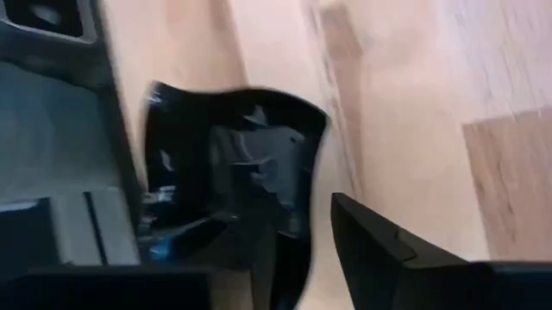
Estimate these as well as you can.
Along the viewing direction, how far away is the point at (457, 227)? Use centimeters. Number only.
11.1
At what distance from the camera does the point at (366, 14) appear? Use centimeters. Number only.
11.7
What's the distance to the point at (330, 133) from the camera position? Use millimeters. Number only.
128
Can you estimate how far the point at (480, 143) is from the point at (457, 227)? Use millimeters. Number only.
34
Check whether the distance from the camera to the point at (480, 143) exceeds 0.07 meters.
Yes.
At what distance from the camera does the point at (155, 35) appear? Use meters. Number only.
0.165
